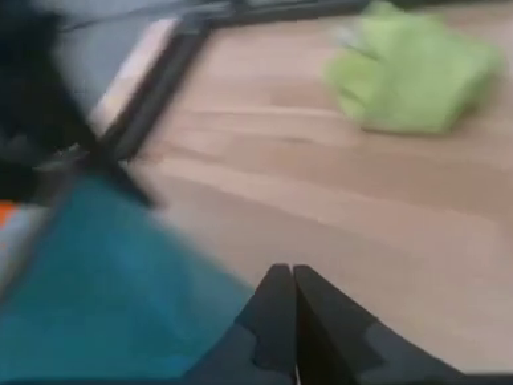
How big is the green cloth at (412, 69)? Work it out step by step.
Physical size: about 12.2 cm
Edges: (383, 130), (437, 20)
Apparent size = sqrt((437 - 383)^2 + (130 - 20)^2) = 123 px
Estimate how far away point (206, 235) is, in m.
0.481
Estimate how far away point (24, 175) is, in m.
0.139
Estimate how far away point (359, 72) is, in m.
0.445
